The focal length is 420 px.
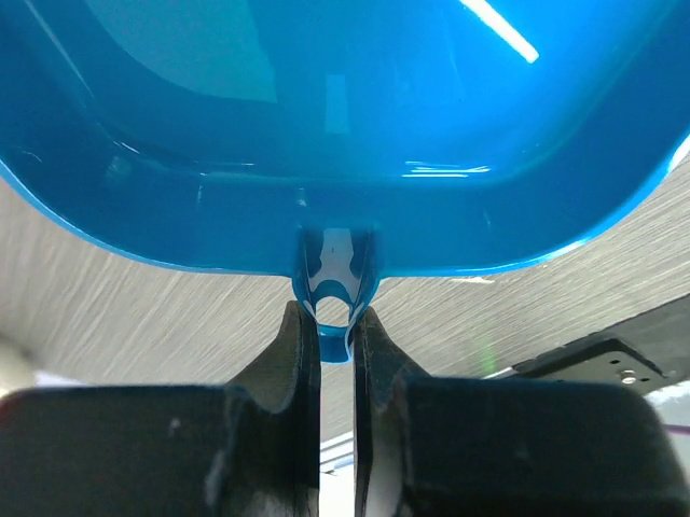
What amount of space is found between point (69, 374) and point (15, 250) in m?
0.169

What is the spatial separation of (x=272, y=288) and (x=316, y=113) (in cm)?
16.4

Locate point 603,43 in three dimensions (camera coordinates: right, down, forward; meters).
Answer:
(0.047, -0.040, 0.077)

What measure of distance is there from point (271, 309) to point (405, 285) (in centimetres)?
8.7

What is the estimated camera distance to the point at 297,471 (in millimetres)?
65

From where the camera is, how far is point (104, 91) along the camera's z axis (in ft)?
0.280

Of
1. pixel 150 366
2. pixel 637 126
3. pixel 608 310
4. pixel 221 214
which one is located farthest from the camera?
pixel 150 366

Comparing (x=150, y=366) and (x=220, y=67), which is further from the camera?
(x=150, y=366)

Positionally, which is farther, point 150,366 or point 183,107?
point 150,366

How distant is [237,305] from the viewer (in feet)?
0.866

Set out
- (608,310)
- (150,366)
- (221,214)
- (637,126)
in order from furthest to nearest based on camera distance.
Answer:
(150,366) > (608,310) > (221,214) > (637,126)

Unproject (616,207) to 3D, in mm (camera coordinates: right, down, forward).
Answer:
(49, -10, 76)

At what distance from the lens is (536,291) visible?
23.9cm

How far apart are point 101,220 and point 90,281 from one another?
0.194 meters

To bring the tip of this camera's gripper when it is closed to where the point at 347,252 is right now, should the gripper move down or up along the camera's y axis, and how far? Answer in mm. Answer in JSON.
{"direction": "up", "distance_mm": 20}

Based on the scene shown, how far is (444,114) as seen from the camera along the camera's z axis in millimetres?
94

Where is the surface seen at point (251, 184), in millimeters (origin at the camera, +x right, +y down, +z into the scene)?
(-23, -19, 103)

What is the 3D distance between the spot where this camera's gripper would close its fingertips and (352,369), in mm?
189

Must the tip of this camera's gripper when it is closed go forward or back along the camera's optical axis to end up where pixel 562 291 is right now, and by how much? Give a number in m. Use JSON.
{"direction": "forward", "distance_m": 0.088}

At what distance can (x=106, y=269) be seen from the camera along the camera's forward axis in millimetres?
242

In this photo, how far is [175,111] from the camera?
0.093 metres

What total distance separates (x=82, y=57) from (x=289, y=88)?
0.040 meters

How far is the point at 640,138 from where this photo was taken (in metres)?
0.073

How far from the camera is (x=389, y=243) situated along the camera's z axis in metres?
0.093

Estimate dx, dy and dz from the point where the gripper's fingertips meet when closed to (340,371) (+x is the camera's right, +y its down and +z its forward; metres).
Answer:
(-0.001, 0.067, 0.179)

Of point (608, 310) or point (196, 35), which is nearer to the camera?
point (196, 35)

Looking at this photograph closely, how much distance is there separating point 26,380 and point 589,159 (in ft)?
1.319
